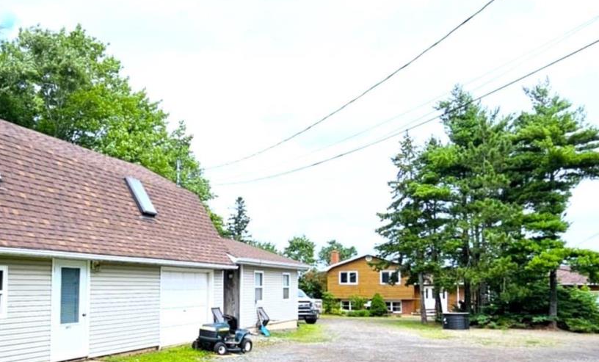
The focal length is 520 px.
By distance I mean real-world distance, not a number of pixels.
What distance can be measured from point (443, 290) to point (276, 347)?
14.9 m

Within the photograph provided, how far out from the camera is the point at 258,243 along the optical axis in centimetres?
5374

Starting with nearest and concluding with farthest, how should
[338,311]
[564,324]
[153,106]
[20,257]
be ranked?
[20,257] → [564,324] → [153,106] → [338,311]

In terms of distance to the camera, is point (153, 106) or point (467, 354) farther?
point (153, 106)

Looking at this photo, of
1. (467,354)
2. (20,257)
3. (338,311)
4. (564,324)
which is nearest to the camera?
(20,257)

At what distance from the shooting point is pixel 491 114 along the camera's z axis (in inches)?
1098

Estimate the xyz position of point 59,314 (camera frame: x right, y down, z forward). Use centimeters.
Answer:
(-489, 272, 990)

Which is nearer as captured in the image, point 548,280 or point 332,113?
point 332,113

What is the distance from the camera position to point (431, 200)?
27.3 metres

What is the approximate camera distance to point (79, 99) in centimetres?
2313

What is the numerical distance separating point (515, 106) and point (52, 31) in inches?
904

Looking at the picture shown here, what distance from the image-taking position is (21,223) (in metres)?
9.30

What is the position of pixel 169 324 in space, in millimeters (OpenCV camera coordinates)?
(-3550, 3867, 13578)

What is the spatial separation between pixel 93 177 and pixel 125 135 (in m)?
12.1

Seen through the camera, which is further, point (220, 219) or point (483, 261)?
point (220, 219)

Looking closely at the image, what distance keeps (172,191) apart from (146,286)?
5091 mm

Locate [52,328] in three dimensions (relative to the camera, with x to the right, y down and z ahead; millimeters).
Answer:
(-4915, 2930, 9631)

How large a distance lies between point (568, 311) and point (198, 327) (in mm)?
17644

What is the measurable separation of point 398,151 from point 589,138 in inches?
355

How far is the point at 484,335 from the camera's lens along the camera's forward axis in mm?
20957

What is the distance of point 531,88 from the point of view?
87.2ft

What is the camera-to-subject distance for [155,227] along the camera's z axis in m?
14.1

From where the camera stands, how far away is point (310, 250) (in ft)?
186
